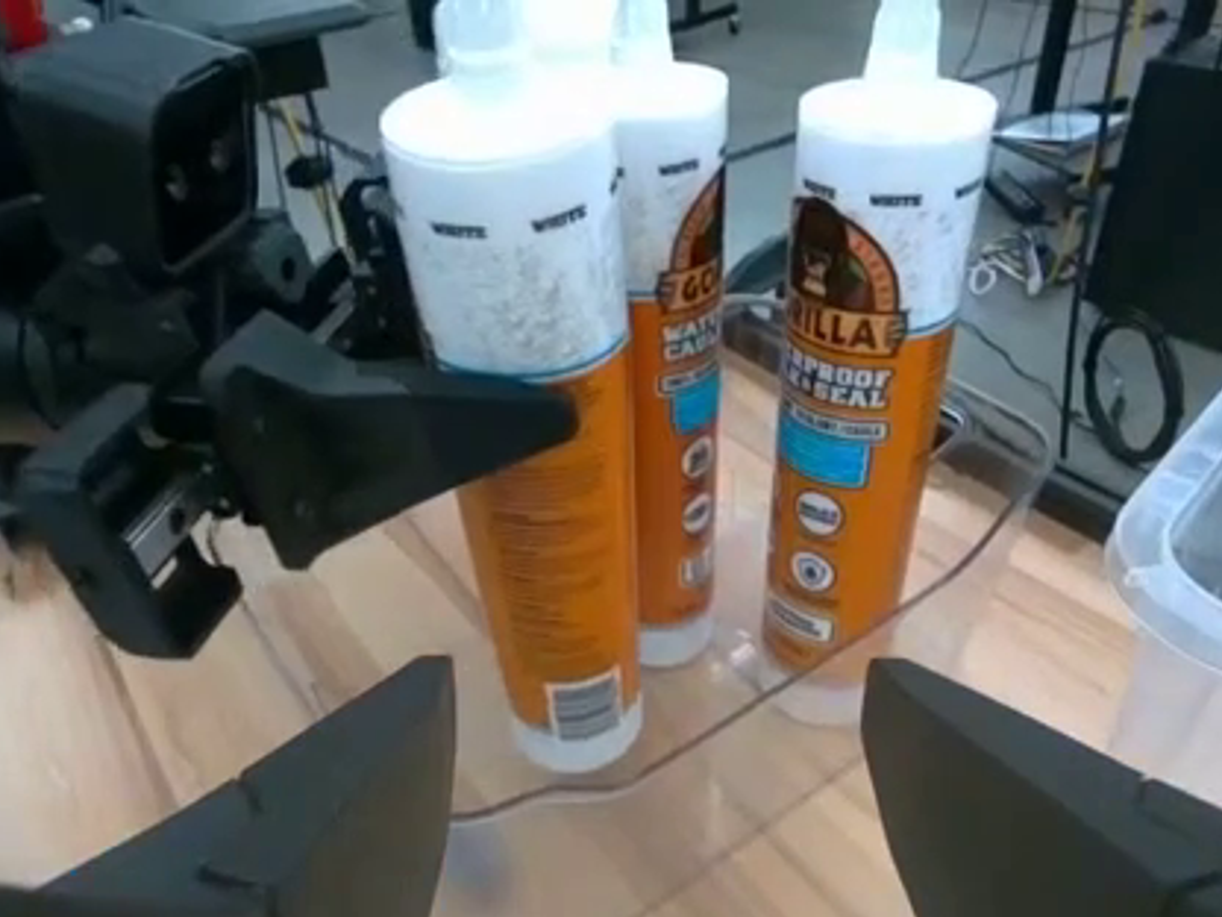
Operator: In normalised coordinates running from -1 at the right edge to +1 at the left edge, is the nozzle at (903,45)'s horizontal coordinate negative or positive?
A: positive B: negative
Robot: B
Operator: Which image direction, right or left, takes a centred tool away from the nozzle?
A: right B: left
Robot: B
